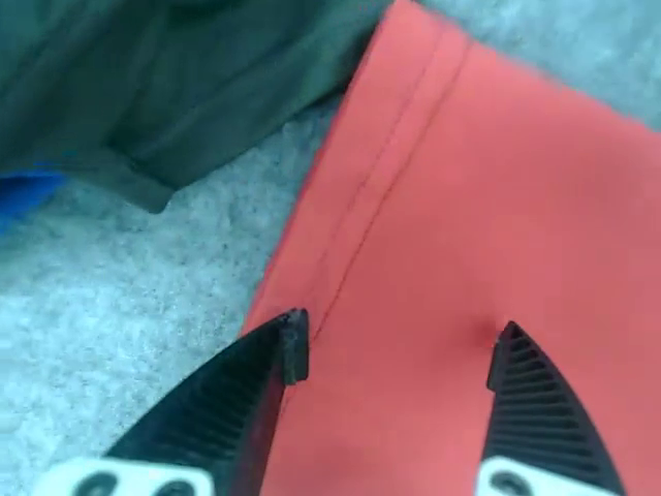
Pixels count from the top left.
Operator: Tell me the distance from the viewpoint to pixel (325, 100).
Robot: 0.12 metres
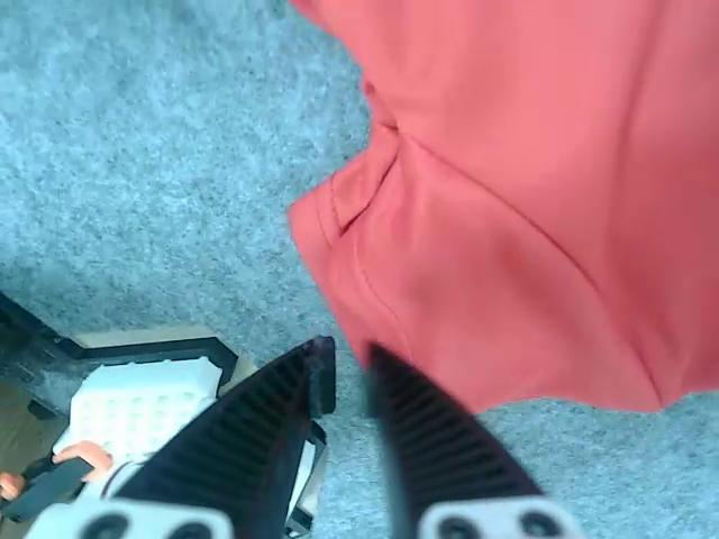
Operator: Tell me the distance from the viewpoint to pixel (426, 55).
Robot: 0.14 metres
